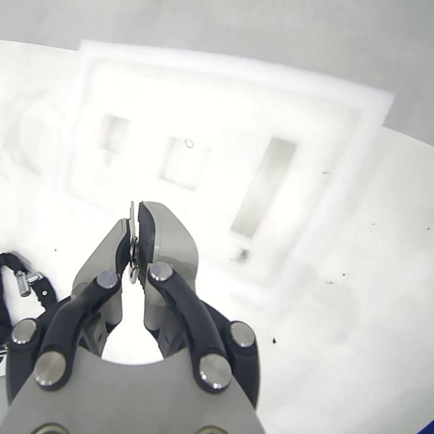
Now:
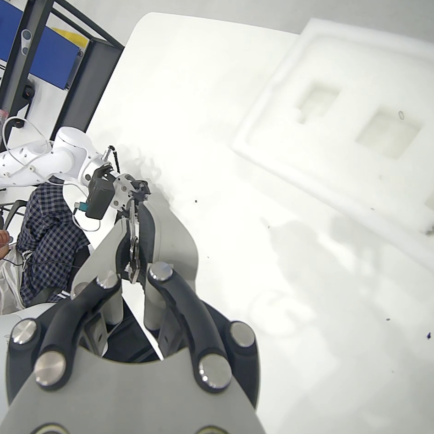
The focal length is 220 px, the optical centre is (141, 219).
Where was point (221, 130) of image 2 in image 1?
[52, 171]
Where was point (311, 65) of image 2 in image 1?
[100, 97]
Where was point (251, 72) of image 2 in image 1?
[59, 102]
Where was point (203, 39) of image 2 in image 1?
[5, 63]
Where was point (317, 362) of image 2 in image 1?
hidden
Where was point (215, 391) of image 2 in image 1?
on the gripper
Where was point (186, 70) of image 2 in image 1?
[0, 103]
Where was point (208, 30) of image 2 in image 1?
[7, 52]
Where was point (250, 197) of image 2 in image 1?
[99, 239]
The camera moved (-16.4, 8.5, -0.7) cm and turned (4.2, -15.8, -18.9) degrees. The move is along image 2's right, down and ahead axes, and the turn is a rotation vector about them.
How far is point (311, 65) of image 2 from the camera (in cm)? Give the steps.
Match in image 1: (100, 97)
Lens distortion: too large to triangulate
Depth ≈ 27.7 cm
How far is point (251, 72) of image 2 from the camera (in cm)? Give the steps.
Match in image 1: (59, 102)
Lens distortion: too large to triangulate
Depth ≈ 36.6 cm
